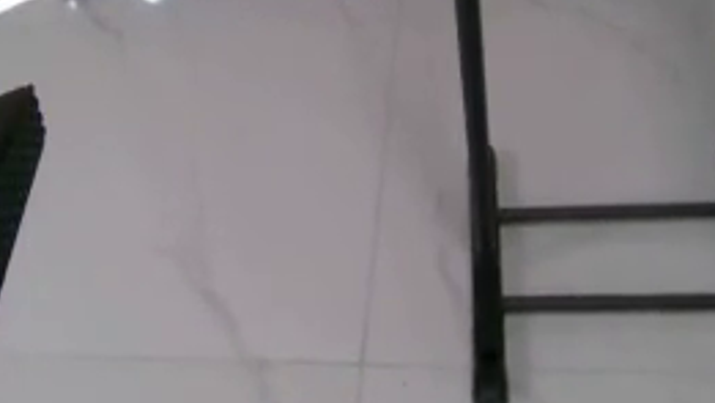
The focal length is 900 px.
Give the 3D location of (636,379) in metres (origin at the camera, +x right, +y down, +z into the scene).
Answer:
(0.322, 0.204, 1.062)

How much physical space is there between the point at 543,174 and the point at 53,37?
3.164ft

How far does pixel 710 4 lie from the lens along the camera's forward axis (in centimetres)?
148.2

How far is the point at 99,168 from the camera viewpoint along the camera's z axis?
1.403 metres

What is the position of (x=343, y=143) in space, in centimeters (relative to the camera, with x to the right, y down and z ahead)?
(-2.1, -9.0, 136.9)

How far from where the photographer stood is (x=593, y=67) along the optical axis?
1.414 metres

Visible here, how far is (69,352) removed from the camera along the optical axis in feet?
3.850

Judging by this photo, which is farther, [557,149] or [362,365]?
[557,149]

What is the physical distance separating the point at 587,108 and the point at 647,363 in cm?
43.3

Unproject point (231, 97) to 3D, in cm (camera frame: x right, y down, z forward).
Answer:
(-21.1, -17.5, 147.6)

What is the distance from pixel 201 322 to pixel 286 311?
0.114 metres

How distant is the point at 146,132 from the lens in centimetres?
144.5

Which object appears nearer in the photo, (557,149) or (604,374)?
(604,374)

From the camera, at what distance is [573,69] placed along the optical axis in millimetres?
1414

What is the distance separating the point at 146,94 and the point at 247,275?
1.490ft

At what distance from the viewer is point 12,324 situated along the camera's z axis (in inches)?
47.29

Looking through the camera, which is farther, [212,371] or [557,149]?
[557,149]

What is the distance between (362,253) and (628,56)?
0.551 metres

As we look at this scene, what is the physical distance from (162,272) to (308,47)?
1.663 feet

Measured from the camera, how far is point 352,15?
1.586 m

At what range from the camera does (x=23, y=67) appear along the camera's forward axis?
1603 millimetres
